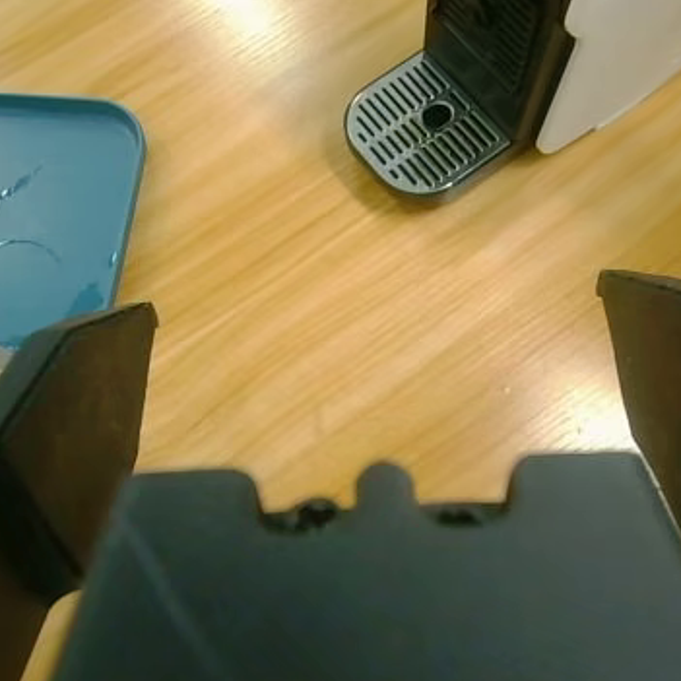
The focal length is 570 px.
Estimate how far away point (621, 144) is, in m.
0.360
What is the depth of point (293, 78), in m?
0.377
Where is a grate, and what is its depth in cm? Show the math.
Pixel: (416, 127)
Opposite edges: (373, 84), (464, 180)
Size in pixels = √((464 − 373)² + (180 − 84)²) = 132 px
True size ≈ 8.2 cm
Distance = focal length × true size ÷ size in pixels = 570 × 8.2 ÷ 132 = 35.4 cm
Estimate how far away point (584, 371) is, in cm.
32.1
